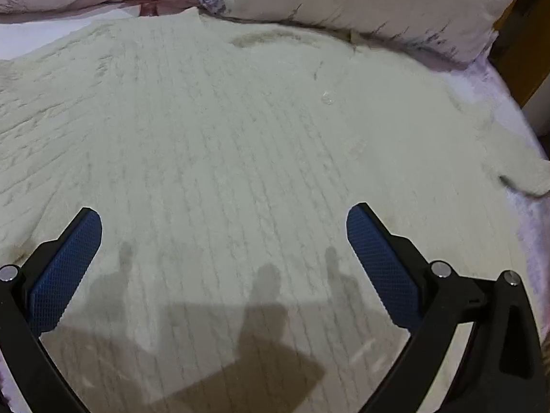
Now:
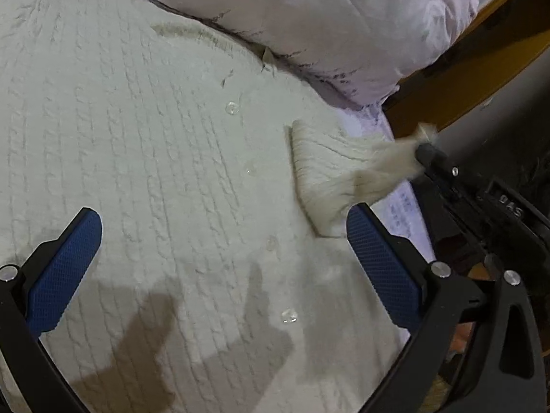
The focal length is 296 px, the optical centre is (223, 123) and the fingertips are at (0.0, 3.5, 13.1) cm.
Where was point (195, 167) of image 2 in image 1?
[298, 163]
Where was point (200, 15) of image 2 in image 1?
[275, 17]
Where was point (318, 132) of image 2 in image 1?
[425, 101]
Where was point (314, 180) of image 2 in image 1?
[428, 151]
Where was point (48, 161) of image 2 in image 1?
[148, 184]
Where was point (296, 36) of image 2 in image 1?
[374, 9]
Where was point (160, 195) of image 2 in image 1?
[264, 197]
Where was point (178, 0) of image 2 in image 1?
[249, 10]
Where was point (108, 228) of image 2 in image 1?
[212, 236]
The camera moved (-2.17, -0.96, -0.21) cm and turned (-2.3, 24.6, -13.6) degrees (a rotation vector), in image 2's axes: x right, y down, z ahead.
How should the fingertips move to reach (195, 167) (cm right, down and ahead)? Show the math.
Match in image 1: (298, 163)
Lens distortion: too large to triangulate
Depth by eye ≈ 19.8 cm
Right of the camera = (x - centre x) × depth / focal length = (195 - 223) × 19.8 / 296 = -1.9 cm
Down from the camera = (y - centre y) × depth / focal length = (167 - 123) × 19.8 / 296 = 2.9 cm
Offset = (right, down, depth) - fingertips = (-1.9, 2.9, 19.8) - (0.0, 3.5, 13.1) = (-1.9, -0.6, 6.7) cm
Is that point where the fingertips would close? no
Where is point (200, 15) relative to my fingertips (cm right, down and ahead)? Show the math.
Match in image 1: (275, 17)
Lens distortion: too large to triangulate
Depth by eye ≈ 29.9 cm
Right of the camera ≈ -2.5 cm
Down from the camera ≈ -11.5 cm
Offset = (right, down, depth) - fingertips = (-2.5, -11.5, 29.9) - (0.0, 3.5, 13.1) = (-2.5, -15.0, 16.8) cm
Is that point where the fingertips would close? no
